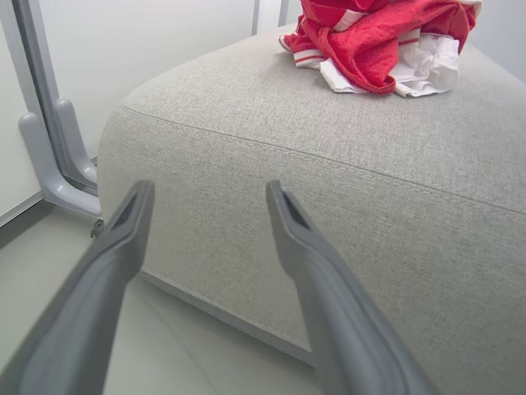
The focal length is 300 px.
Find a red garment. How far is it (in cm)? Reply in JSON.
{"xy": [366, 6], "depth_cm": 29.5}
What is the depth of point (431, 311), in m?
0.231
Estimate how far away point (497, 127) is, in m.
0.254
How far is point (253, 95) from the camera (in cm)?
31.4
